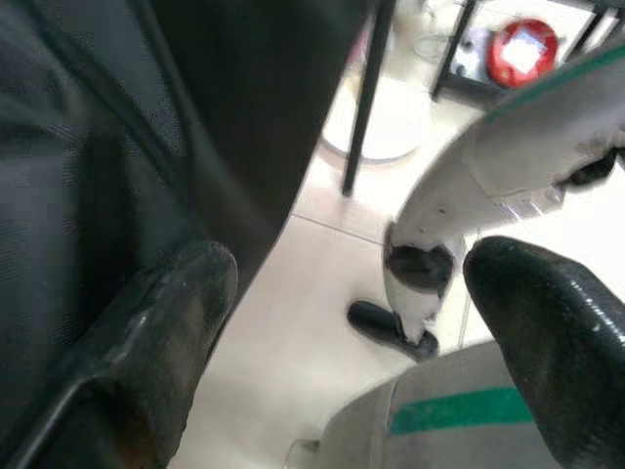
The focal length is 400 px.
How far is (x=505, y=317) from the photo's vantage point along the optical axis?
8.5 centimetres

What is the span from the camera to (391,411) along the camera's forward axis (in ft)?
0.70

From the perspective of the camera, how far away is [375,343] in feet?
2.52

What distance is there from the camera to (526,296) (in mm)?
77

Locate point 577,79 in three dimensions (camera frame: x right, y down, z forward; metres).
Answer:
(0.162, -0.096, 0.243)

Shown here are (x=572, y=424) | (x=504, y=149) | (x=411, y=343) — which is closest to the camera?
(x=572, y=424)

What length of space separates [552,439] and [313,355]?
712 millimetres

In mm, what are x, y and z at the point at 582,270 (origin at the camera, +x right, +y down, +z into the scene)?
(48, 6, 70)

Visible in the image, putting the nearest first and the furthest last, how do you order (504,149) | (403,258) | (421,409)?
(421,409) < (504,149) < (403,258)

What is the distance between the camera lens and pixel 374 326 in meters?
0.75

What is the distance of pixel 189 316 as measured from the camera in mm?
74

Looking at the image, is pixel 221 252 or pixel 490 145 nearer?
pixel 221 252

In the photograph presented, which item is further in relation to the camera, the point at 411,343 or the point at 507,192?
the point at 411,343

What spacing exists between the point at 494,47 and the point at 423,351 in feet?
3.24

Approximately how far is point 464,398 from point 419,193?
247mm

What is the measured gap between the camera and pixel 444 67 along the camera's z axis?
1101 mm

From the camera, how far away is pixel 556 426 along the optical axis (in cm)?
6.8

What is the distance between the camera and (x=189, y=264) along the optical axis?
0.08 metres

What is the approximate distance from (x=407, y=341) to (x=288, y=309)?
0.792 feet

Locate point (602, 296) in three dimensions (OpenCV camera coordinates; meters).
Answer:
(0.047, 0.010, 0.064)

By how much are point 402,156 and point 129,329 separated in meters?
1.00

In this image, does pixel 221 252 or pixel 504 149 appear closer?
pixel 221 252
